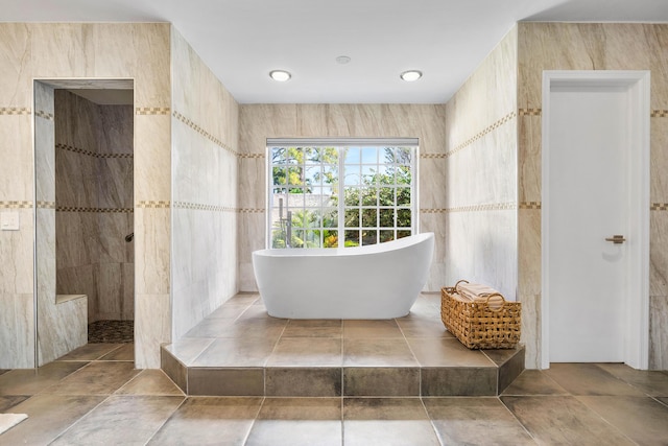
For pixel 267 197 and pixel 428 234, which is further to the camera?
pixel 267 197

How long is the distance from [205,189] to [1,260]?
146 cm

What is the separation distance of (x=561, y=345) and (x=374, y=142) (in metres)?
2.75

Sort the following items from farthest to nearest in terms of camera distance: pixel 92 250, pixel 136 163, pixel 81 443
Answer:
pixel 92 250
pixel 136 163
pixel 81 443

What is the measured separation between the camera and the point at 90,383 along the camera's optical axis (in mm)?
2404

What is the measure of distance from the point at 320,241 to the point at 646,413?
326cm

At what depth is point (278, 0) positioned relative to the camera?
2.34m

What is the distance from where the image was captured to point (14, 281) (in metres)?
2.65

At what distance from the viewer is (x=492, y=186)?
308cm

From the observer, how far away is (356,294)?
10.5ft

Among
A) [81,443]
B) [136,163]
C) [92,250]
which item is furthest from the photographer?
[92,250]

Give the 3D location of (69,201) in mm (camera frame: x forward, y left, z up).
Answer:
(3717, 2541, 211)

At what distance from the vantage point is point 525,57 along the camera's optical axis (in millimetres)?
2619

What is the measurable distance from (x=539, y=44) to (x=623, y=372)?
2262 mm

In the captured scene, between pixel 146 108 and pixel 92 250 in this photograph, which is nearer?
pixel 146 108

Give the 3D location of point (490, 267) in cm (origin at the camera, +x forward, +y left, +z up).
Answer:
(311, -125, -36)

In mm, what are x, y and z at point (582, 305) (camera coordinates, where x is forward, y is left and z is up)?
(2688, -1729, -573)

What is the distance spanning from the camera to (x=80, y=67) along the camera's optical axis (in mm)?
2623

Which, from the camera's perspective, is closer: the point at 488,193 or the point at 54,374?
the point at 54,374

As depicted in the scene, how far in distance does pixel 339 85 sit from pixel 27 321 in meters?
3.19

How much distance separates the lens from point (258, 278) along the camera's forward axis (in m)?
3.33

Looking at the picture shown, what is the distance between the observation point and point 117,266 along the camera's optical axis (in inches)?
158

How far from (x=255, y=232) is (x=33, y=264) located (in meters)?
2.19
